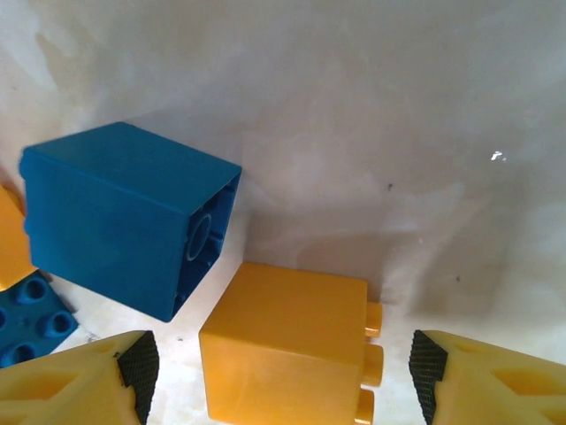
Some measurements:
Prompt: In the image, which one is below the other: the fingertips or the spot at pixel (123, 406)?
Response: The spot at pixel (123, 406)

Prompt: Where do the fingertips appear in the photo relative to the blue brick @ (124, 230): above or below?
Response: Below

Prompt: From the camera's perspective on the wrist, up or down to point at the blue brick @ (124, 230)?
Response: Up

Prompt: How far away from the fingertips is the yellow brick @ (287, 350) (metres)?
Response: 0.017 metres

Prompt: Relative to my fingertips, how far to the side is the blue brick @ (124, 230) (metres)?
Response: 0.034 metres to the left

